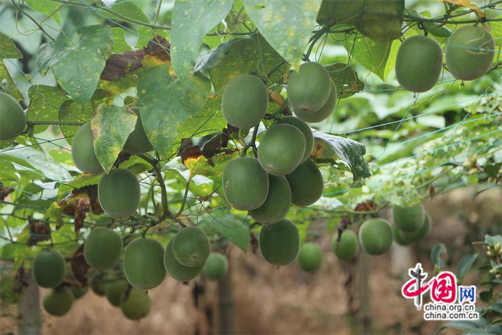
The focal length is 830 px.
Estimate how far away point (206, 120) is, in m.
1.079
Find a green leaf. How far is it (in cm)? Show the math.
Position in the image: (168, 104)
Edges: (154, 147), (168, 63)
Size in pixels = sqrt((168 - 154)^2 + (147 - 63)^2) = 85 px
Actual size ≈ 9.5 cm
Distance from the camera = focal length * actual size / size in pixels = 830 * 9.5 / 85 = 92.8 cm
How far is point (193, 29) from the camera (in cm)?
84.6
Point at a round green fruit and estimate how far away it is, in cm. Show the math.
Position in the image: (419, 63)
Edges: (413, 91), (424, 36)
Size in pixels = sqrt((424 - 413)^2 + (91 - 36)^2) = 56 px
Actual size ≈ 6.2 cm
Distance from the camera = focal length * actual size / size in pixels = 830 * 6.2 / 56 = 91.9 cm
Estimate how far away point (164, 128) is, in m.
0.912
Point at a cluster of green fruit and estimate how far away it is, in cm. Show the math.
Position in the image: (430, 58)
Edges: (395, 70), (493, 44)
Size in pixels = sqrt((493 - 395)^2 + (70 - 44)^2) = 101 px
Actual size ≈ 11.2 cm
Distance from the camera = focal length * actual size / size in pixels = 830 * 11.2 / 101 = 92.0 cm
